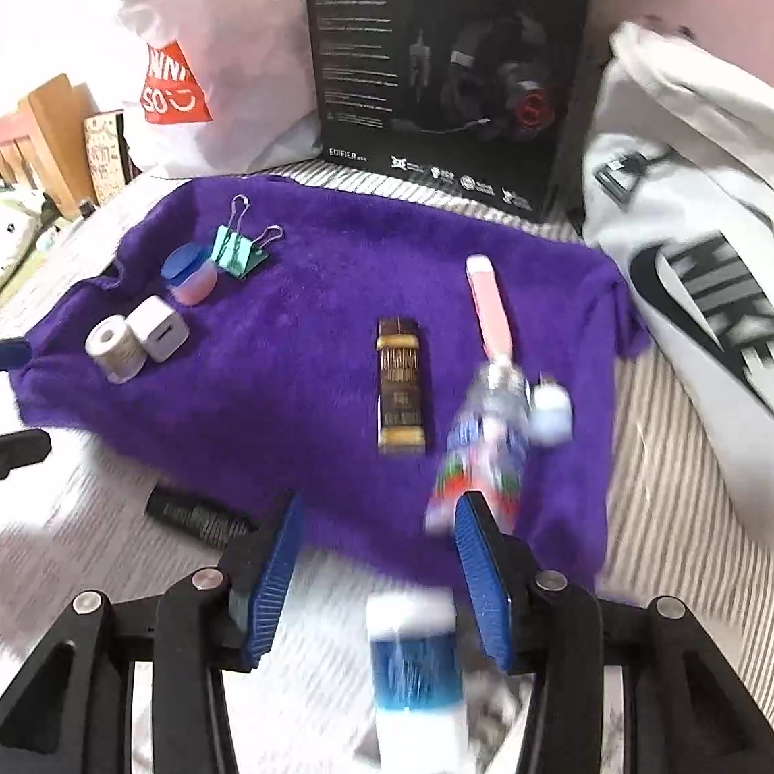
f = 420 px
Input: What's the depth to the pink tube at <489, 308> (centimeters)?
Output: That's 23.5cm.
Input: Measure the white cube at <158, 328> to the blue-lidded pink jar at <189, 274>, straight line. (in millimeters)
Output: Approximately 42mm.
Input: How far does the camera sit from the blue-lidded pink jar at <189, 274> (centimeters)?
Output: That's 23.7cm.
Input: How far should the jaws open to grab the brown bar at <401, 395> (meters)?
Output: About 0.024m across.
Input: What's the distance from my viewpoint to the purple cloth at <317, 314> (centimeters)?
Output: It's 25.0cm away.
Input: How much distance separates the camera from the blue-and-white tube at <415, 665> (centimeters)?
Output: 12.8cm or so.
